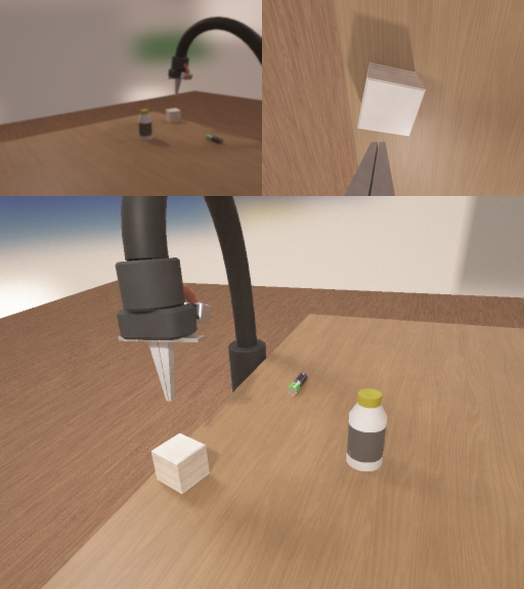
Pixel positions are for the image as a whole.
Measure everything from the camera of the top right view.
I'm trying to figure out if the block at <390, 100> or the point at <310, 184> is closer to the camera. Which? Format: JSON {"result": "block at <390, 100>"}
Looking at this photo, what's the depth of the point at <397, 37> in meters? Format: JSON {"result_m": 0.187}
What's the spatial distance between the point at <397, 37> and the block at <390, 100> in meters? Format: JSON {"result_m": 0.069}
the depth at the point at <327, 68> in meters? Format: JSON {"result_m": 1.072}
